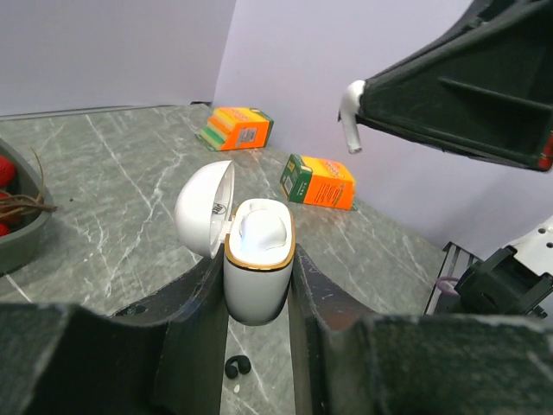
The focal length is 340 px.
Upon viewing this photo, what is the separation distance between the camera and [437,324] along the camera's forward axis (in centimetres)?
3.5

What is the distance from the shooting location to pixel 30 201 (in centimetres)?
34.8

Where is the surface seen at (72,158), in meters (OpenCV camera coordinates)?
(-0.327, -0.082, 0.539)

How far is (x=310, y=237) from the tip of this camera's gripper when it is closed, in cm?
43.3

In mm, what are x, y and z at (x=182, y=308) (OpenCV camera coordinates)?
(-22, 23, 79)

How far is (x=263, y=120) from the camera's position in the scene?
76.0 centimetres

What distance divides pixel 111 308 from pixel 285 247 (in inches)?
12.41

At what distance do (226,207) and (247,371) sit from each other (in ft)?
0.88

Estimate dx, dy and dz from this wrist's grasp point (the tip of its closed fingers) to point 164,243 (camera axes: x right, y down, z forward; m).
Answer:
(-0.143, 0.028, 0.306)

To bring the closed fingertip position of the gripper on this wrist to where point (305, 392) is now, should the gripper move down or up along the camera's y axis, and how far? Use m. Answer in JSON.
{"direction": "down", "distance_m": 0.019}

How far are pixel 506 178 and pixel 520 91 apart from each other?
0.59 metres

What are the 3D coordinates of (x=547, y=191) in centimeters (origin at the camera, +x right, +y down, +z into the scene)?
(48.8, -3.3, 60.0)

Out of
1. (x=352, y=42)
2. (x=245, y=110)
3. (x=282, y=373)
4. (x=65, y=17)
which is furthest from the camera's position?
(x=245, y=110)

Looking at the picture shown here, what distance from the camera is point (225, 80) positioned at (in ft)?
3.00

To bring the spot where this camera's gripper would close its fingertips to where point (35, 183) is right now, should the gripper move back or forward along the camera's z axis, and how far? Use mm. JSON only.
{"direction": "forward", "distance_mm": 228}

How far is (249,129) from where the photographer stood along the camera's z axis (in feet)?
2.42

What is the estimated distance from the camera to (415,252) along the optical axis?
644 millimetres

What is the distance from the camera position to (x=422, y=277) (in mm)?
585

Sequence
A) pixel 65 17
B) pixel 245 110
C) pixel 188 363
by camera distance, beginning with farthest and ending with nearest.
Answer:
pixel 245 110
pixel 65 17
pixel 188 363

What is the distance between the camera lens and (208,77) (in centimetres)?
90.4

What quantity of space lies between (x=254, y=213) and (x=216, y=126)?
65.0 centimetres

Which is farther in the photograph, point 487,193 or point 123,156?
point 487,193

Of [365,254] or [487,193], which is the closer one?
[365,254]

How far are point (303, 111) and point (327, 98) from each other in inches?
2.79

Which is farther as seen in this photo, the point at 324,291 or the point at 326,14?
the point at 326,14

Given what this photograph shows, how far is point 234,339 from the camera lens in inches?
14.67

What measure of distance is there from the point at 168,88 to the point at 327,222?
52.4 centimetres
